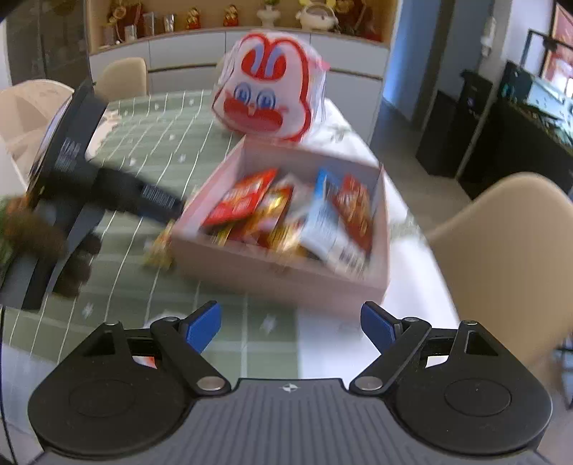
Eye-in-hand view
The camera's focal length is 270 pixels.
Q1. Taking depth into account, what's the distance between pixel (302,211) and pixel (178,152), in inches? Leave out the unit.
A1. 11.8

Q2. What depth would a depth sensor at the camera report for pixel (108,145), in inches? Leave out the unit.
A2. 18.0

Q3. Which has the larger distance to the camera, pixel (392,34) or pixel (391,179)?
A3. pixel (391,179)

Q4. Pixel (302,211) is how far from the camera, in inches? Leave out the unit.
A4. 10.9

